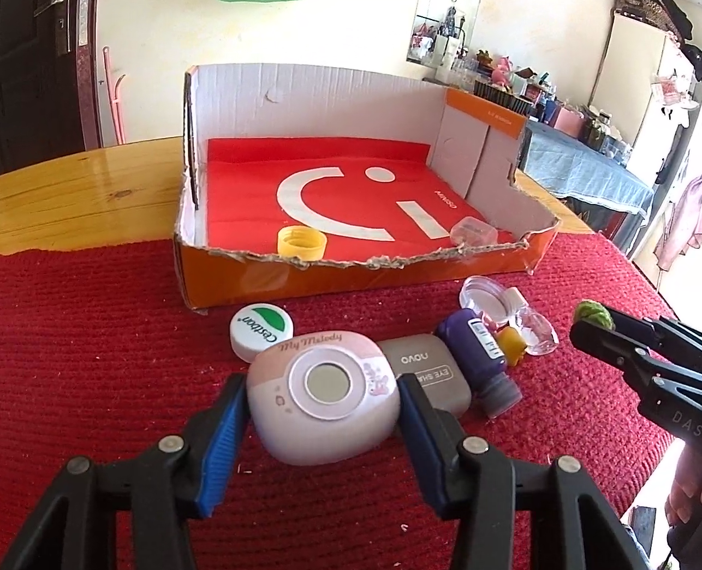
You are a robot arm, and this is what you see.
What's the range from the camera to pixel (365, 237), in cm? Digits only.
24.7
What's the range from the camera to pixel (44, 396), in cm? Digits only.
10.9
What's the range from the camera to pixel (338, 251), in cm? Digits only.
22.4
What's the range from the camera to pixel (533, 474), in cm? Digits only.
6.8
